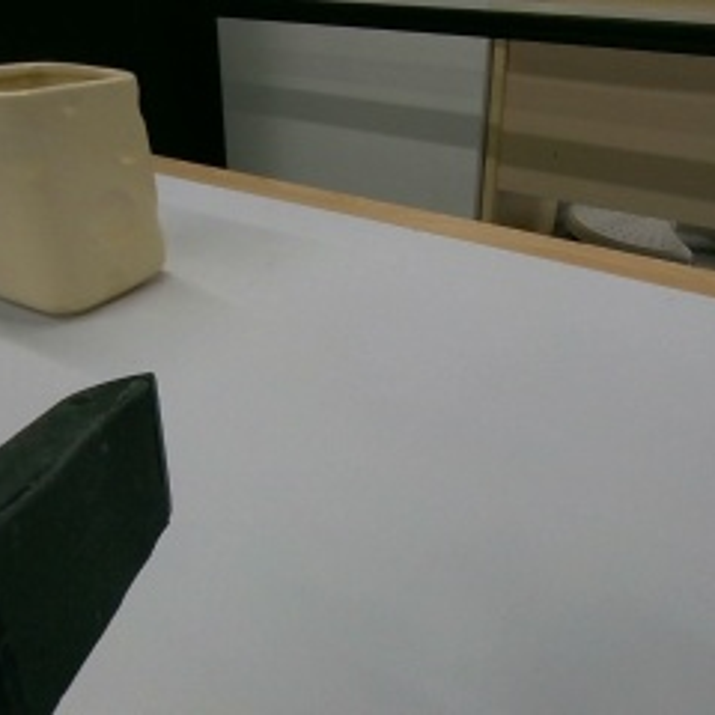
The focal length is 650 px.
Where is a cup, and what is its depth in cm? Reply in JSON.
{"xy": [43, 180], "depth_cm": 29.0}
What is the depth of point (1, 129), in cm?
27.4
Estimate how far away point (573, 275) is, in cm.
38.9
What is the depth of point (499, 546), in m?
0.21
